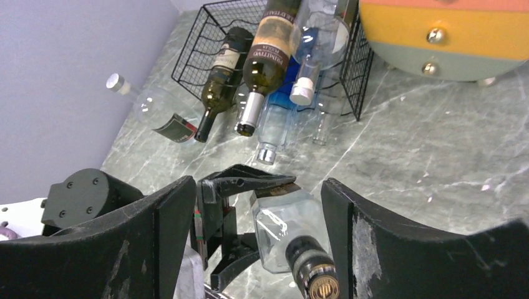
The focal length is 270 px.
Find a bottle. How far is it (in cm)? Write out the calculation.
Pixel: (224, 77)
Edges: (199, 141), (243, 29)
Size in pixels = √((243 - 199)² + (141 - 29)²) = 120 px
Real size ≈ 29.2 cm
Distance from the camera = focal length × real size / size in pixels = 270 × 29.2 / 120 = 65.7 cm
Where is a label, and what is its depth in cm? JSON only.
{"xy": [177, 130], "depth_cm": 61.1}
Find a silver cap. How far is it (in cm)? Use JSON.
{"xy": [267, 155], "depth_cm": 50.6}
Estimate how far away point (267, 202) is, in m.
0.27
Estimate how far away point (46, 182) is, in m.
0.72
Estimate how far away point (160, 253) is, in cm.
10.1
